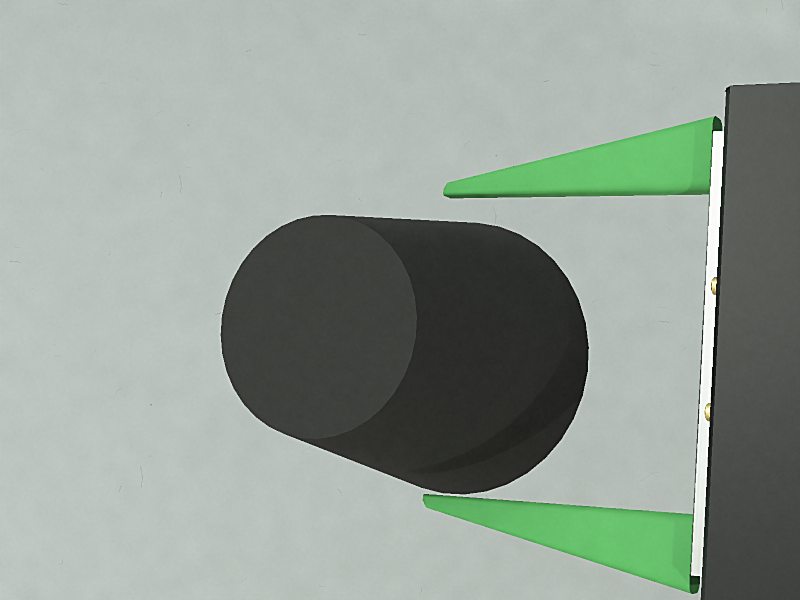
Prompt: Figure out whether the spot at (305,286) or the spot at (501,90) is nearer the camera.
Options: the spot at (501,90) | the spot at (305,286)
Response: the spot at (305,286)

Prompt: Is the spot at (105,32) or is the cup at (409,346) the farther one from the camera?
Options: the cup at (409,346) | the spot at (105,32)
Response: the spot at (105,32)

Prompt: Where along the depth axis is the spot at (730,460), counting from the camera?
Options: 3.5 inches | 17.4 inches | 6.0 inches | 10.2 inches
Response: 17.4 inches

